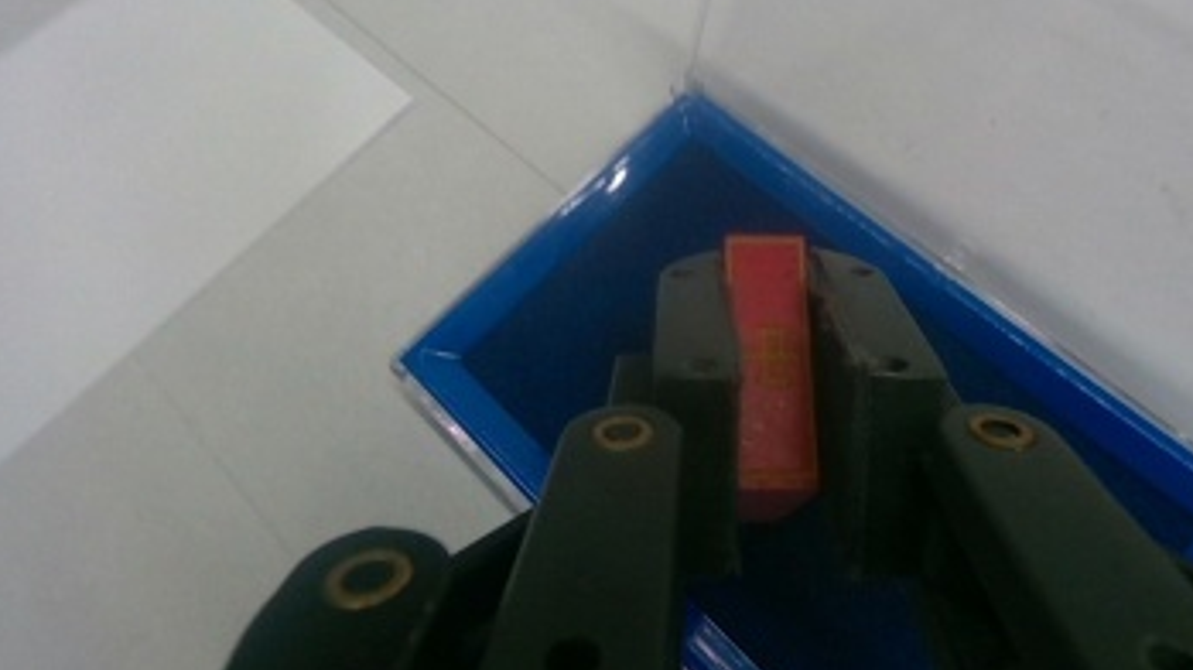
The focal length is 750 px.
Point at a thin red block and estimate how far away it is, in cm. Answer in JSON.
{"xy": [770, 360], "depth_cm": 9.6}
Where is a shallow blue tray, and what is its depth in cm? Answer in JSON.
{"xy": [541, 288], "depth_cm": 14.6}
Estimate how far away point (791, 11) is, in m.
0.19
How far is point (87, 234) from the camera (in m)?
0.18
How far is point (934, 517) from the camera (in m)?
0.07
